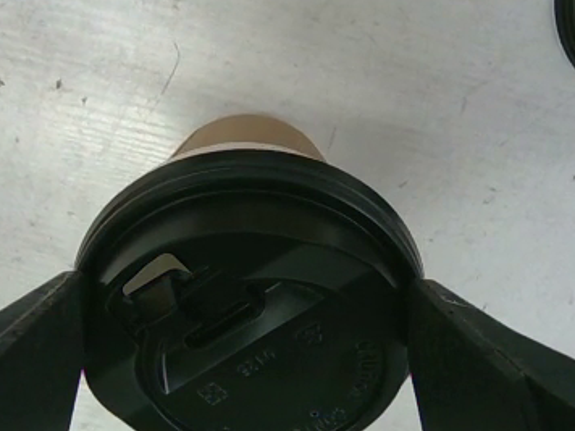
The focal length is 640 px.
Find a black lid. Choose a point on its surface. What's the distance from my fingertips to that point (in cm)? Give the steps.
Where the fingertips would meet: at (245, 289), depth ≈ 14.9 cm
Black lid: at (252, 271), depth ≈ 13.6 cm
Ahead = object depth - fingertip depth = 13.6 - 14.9 = -1.3 cm
Right of the fingertips ≈ 0.2 cm
Down from the fingertips ≈ -0.5 cm
Distance = √(ahead² + right² + down²) = √((-1.3)² + 0.2² + (-0.5)²) = 1.4 cm
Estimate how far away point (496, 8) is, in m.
0.237
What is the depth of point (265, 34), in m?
0.242
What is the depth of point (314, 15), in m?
0.238
